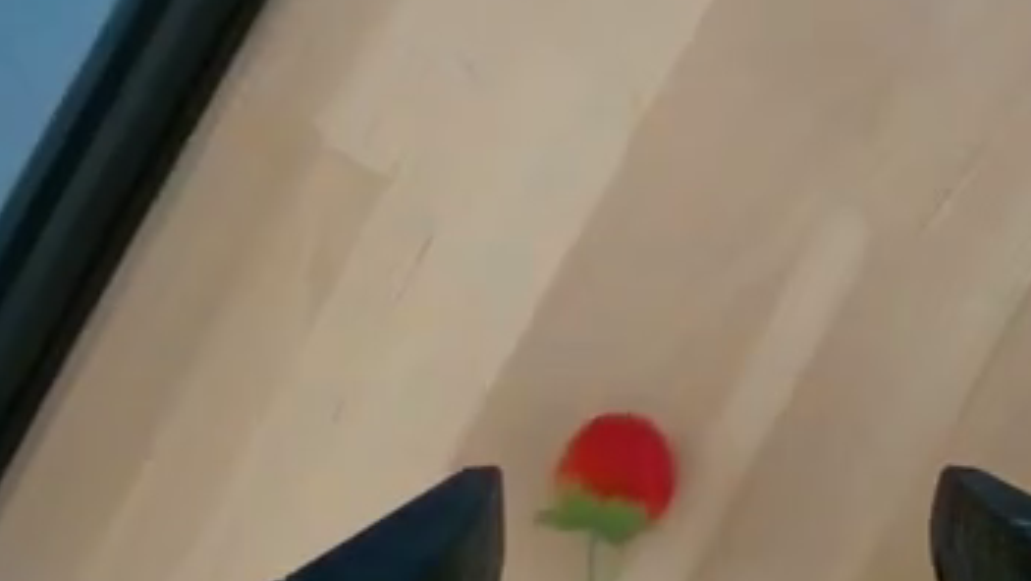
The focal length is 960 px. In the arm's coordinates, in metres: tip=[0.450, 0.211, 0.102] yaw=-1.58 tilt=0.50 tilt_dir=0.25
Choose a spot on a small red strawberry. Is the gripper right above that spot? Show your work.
Small red strawberry: pixel (617, 473)
Going straight down, the gripper lands at: (749, 499)
Gap right in the image ≈ -0.027 m
Gap up in the image ≈ 0.005 m
Image right, in the arm's axes = (cos(yaw), sin(yaw)) = (cos(-1.58), sin(-1.58)) = (-0.009, -1.000)
Image up, in the arm's axes = (-sin(yaw), cos(yaw)) = (1.000, -0.009)
Move = gap right × image right + gap up × image up = -0.027 × (-0.009, -1.000) + 0.005 × (1.000, -0.009) = (0.005, 0.027) m
Target = tip + move = (0.450, 0.211) + (0.005, 0.027) = (0.455, 0.238) m
Distance to move = √(0.005² + 0.027²) = 0.027 m
Lined up (within 0.02 m)? 0.027 ≥ 0.02, so no
